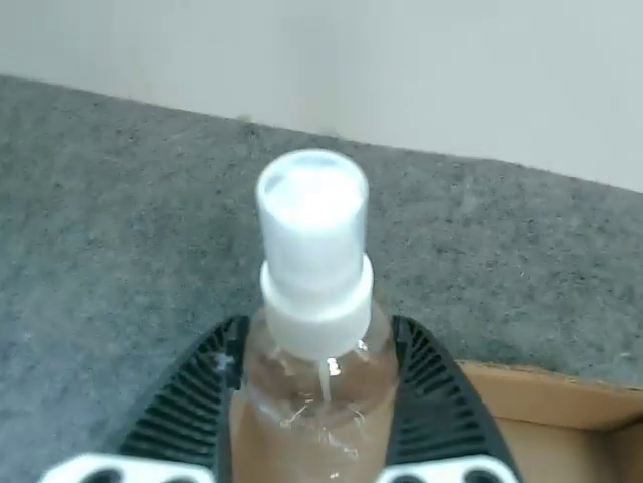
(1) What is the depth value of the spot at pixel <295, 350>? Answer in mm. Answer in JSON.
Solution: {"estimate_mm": 107}
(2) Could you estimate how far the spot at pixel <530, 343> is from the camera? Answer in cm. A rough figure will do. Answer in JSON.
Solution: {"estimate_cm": 21}
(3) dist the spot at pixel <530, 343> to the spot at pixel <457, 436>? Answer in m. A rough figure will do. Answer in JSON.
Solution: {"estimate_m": 0.14}
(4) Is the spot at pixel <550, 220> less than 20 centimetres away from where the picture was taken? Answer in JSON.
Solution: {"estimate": false}
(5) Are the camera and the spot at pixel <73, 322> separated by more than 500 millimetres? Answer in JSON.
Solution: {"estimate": false}
